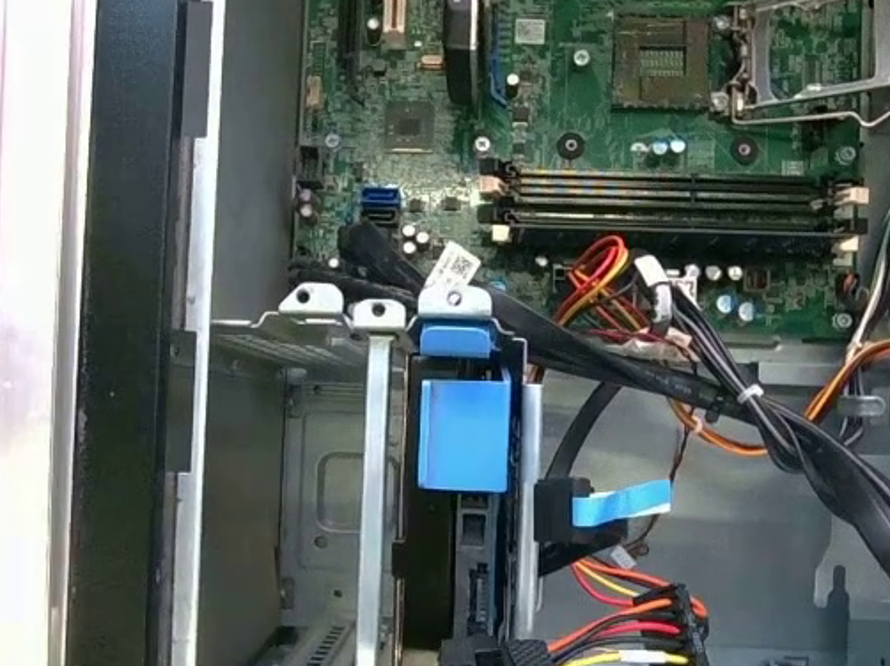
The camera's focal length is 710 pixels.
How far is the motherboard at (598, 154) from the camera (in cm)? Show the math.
Real size ≈ 24.2 cm
Edge pixels: (300, 154), (860, 154)
Size in pixels = 860 - 300 = 560 px
Depth = focal length × real size / size in pixels = 710 × 24.2 / 560 = 30.7 cm
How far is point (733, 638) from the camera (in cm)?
31.8
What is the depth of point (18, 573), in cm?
33.5
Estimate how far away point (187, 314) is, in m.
0.16
